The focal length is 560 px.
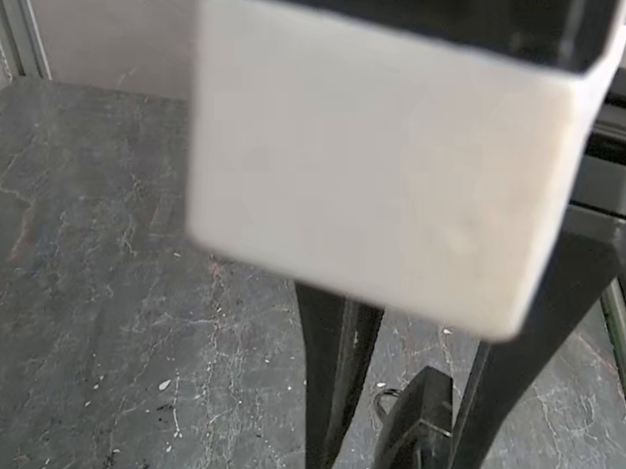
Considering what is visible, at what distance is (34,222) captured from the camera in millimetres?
590

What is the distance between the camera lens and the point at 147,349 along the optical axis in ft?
1.569

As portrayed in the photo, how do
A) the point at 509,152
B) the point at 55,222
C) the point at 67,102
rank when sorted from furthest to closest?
1. the point at 67,102
2. the point at 55,222
3. the point at 509,152

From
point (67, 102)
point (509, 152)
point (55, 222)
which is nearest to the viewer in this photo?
point (509, 152)

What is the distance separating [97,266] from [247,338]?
15.7 centimetres

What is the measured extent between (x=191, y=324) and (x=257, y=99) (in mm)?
468

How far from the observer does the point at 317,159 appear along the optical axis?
0.044 meters

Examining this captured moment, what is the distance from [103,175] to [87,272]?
141mm

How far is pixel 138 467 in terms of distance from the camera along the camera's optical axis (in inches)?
16.07

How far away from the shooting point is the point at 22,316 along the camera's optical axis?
50.6 cm

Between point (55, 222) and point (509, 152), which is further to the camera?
point (55, 222)

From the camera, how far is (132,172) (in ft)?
2.138

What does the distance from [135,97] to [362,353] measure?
0.695m

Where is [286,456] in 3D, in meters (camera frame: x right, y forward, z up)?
(-0.014, 0.408, -0.144)

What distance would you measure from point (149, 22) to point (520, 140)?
81.1 cm

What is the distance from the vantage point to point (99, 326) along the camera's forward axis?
1.635 ft

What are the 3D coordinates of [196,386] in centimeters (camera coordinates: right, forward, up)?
(-8.2, 45.3, -10.6)

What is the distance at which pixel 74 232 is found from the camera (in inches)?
22.82

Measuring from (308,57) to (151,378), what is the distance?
448 millimetres

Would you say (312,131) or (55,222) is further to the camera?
(55,222)

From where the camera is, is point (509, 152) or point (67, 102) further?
point (67, 102)

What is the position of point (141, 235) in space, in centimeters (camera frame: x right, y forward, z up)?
(-15.5, 57.7, 0.1)

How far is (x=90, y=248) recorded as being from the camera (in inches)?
22.22
